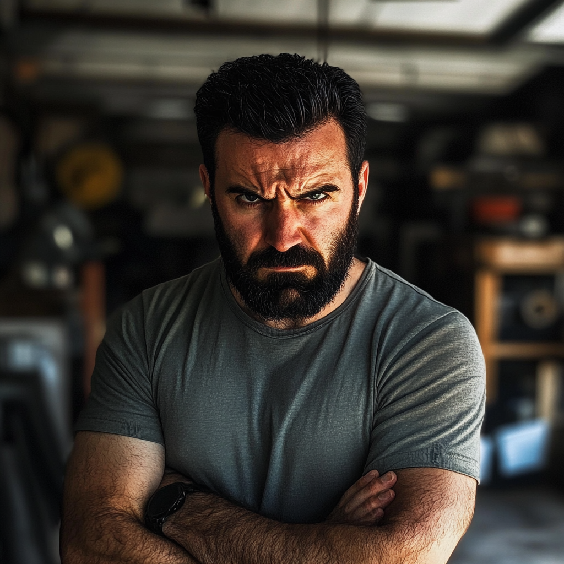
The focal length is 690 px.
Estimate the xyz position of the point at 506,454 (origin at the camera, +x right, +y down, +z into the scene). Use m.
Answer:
(1.25, 0.96, 3.82)

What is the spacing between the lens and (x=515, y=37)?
146 inches

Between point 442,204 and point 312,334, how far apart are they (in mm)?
3818

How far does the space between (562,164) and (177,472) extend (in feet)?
12.7

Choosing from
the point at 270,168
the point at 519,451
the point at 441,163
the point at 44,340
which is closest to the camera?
the point at 270,168

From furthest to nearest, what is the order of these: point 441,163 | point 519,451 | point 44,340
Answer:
1. point 441,163
2. point 519,451
3. point 44,340

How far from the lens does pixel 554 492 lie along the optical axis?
3.87 metres

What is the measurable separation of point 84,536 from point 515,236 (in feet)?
11.2

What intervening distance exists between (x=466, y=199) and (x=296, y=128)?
12.3 ft

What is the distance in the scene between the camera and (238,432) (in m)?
1.16

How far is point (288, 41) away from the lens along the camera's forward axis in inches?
149

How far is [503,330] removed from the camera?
4.00 m

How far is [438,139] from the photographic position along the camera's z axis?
15.6 ft

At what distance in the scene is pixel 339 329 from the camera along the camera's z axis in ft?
3.93

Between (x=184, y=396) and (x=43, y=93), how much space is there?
4.13 m

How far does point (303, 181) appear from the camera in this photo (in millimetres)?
1099

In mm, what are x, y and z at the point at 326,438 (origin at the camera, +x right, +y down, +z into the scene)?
(73, 258, 1133)

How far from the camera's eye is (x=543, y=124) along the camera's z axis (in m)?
4.38

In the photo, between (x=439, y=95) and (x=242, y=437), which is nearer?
(x=242, y=437)

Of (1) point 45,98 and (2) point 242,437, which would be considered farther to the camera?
(1) point 45,98

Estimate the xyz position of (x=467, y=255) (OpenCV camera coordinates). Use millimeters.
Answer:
(1121, -158, 4137)

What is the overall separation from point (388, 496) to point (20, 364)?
2.51 metres

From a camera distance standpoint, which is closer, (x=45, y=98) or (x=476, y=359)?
(x=476, y=359)
